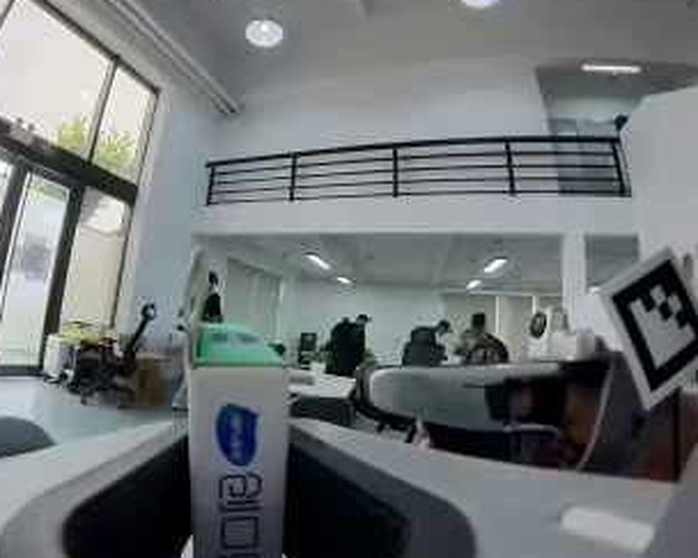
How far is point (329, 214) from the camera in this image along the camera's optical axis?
17.042ft

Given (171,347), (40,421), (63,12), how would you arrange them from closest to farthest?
(40,421)
(63,12)
(171,347)

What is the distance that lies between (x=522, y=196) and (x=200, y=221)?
495.6cm

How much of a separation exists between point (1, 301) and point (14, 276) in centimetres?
33.0

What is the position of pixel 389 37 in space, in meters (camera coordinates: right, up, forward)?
(0.890, 3.904, 5.211)

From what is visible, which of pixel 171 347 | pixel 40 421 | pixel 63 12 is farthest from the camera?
pixel 171 347

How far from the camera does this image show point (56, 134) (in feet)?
9.60

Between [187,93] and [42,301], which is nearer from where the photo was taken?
[42,301]

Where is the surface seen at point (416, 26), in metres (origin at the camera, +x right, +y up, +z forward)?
(1.347, 3.997, 5.075)

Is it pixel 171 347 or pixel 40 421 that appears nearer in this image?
pixel 40 421

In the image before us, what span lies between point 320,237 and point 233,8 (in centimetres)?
407.1

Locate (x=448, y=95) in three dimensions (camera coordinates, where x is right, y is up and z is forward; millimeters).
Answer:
(1640, 2709, 5094)

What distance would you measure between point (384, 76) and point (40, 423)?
641.3 centimetres

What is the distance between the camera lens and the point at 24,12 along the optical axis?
7.065 ft

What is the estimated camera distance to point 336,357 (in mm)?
2679

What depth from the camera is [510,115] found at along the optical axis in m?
4.89

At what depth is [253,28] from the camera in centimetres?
421.7

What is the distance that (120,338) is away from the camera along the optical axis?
11.652 feet

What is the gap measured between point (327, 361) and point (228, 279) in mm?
4501

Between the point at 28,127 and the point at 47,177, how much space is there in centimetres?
64.9

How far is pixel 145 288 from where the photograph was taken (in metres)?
4.30

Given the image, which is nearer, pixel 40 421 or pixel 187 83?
pixel 40 421

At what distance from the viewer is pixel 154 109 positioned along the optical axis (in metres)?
4.54
